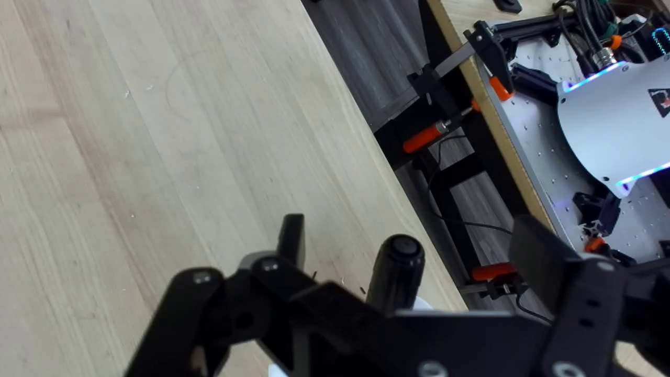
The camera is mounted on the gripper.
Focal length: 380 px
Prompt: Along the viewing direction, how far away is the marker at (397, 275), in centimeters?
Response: 16.5

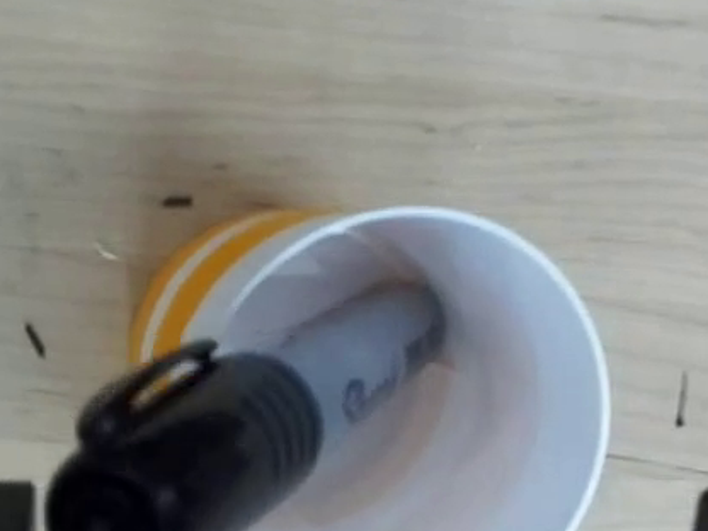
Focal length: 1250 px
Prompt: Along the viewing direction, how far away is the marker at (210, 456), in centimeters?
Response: 17.1

